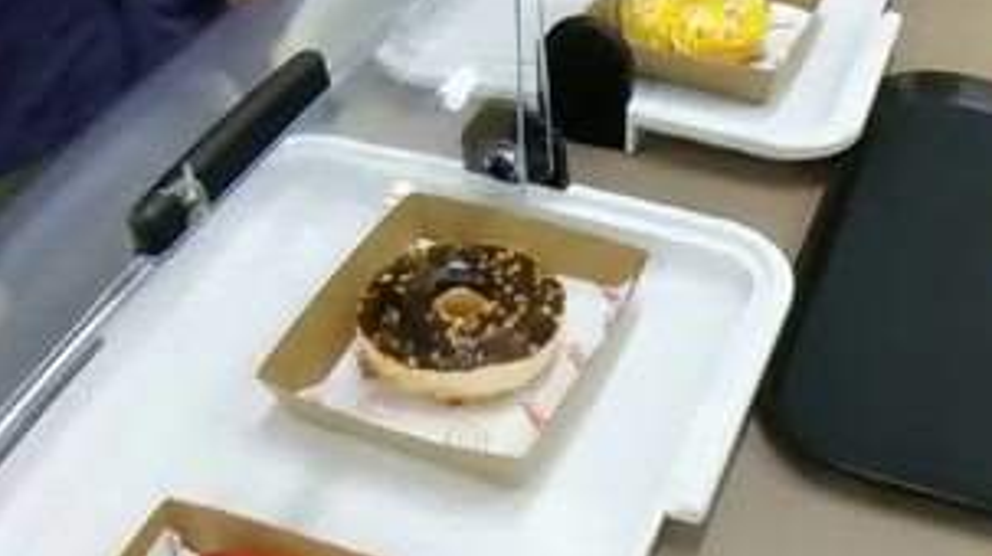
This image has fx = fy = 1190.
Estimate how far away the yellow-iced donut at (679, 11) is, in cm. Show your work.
Actual span ~ 8.8 cm
Edges: (631, 1), (769, 28)
Apparent span = sqrt((769 - 631)**2 + (28 - 1)**2) = 141 px
Distance from the camera = focal length * actual span / apparent span = 1190 * 8.8 / 141 = 74.3 cm
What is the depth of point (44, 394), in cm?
28.2
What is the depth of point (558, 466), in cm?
50.4
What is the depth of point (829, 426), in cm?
52.5
